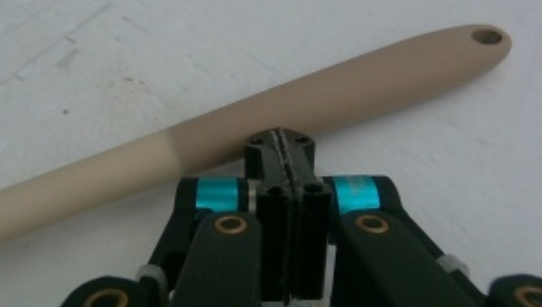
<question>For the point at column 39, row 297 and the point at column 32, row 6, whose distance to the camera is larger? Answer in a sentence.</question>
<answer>Between the point at column 39, row 297 and the point at column 32, row 6, the greater distance from the camera belongs to the point at column 32, row 6.</answer>
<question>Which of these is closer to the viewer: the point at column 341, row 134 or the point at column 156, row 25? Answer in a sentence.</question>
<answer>In the comparison between the point at column 341, row 134 and the point at column 156, row 25, the closer to the camera is the point at column 341, row 134.</answer>
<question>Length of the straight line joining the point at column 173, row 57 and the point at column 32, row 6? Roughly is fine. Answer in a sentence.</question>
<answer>The actual distance between the point at column 173, row 57 and the point at column 32, row 6 is close to 0.07 m.</answer>
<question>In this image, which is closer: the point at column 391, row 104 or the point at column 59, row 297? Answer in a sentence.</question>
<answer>Comparing the point at column 391, row 104 with the point at column 59, row 297, the nearer to the camera is the point at column 59, row 297.</answer>
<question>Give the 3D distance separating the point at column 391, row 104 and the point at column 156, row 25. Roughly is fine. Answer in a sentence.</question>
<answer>The vector from the point at column 391, row 104 to the point at column 156, row 25 has a length of 0.09 m.</answer>
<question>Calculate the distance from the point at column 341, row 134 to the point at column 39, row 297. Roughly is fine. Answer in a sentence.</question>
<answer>Measured point to point, the point at column 341, row 134 and the point at column 39, row 297 are 0.10 m apart.</answer>
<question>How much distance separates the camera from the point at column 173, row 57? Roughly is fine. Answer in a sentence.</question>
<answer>The distance from the camera to the point at column 173, row 57 is 0.14 m.</answer>
